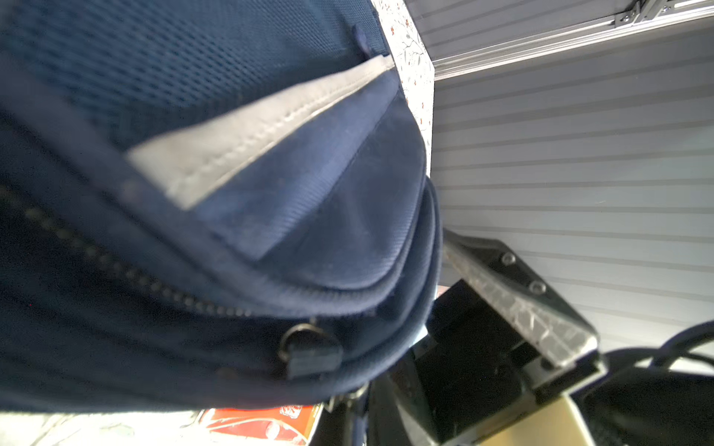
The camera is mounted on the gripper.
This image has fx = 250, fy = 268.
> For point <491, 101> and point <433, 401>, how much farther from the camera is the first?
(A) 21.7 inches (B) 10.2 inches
(A)
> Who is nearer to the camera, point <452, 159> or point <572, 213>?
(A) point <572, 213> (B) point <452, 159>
(A)
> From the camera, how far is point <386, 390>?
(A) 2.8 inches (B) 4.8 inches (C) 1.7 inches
(A)
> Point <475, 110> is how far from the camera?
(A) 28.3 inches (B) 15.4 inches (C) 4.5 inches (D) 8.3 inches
(A)
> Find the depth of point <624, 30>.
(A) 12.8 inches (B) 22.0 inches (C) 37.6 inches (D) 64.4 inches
(B)
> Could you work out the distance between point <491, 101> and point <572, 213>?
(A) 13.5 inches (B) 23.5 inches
(A)
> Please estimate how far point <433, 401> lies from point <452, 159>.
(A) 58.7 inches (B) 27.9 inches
(B)
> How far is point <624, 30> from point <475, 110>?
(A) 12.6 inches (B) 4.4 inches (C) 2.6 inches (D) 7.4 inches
(A)
